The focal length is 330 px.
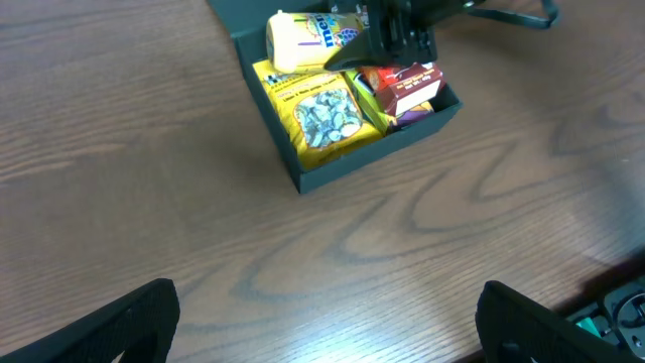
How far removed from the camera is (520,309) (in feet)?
0.247

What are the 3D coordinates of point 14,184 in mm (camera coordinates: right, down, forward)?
(-367, 2, 382)

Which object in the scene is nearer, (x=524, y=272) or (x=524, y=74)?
(x=524, y=272)

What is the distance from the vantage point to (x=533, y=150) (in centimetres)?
44.1

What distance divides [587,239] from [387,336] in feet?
0.935

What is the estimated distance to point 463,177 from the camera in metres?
0.422

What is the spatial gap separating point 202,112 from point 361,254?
270 mm

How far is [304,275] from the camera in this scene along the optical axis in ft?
1.235

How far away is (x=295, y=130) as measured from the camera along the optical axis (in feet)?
1.279

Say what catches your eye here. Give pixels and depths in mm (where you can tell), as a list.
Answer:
- container (343, 172)
- bottle (301, 36): 364 mm

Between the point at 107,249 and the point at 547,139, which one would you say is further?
the point at 547,139

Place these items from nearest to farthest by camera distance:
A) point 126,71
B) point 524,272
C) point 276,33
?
point 276,33 → point 524,272 → point 126,71

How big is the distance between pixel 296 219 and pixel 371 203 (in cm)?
9.4

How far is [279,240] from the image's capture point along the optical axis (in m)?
0.385

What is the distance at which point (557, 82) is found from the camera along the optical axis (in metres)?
0.474

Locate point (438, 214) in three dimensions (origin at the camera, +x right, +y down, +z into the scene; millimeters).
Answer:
(141, 40, 407)

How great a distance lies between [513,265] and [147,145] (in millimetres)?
474

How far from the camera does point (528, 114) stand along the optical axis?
1.495ft
